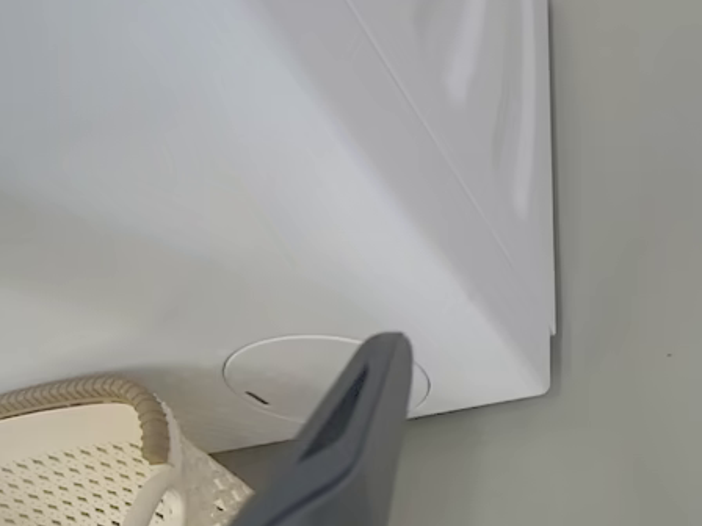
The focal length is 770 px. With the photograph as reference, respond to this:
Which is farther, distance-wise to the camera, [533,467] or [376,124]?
[533,467]

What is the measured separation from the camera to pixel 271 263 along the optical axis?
1.093ft

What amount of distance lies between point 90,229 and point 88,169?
1.51 inches

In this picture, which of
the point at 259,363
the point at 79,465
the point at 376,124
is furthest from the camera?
the point at 79,465

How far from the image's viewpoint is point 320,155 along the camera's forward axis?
0.274 m

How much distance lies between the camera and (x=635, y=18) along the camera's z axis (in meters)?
0.566

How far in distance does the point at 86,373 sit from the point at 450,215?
0.217 m

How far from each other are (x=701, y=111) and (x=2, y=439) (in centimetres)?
46.6

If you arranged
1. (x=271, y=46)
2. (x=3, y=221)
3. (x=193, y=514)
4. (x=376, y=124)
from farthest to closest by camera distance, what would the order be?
(x=193, y=514), (x=3, y=221), (x=376, y=124), (x=271, y=46)

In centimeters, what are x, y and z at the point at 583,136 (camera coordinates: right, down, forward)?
(16.4, -8.9, 52.6)

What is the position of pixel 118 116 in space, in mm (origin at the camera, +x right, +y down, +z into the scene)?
(-73, -48, 272)

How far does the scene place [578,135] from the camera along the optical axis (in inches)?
20.89

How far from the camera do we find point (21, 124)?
0.280 meters

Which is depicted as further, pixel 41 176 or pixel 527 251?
pixel 527 251

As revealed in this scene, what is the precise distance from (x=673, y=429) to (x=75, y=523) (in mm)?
382

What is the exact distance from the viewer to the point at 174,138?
27.7 cm

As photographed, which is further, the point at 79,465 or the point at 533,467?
the point at 79,465

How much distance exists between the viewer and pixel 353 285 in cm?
34.1

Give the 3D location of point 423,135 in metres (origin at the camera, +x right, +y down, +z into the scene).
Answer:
(0.031, -0.054, 0.327)

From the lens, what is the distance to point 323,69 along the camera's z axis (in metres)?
0.263

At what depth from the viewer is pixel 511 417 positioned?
441 millimetres

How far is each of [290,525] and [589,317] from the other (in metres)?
0.396

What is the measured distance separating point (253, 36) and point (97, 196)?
0.104 metres
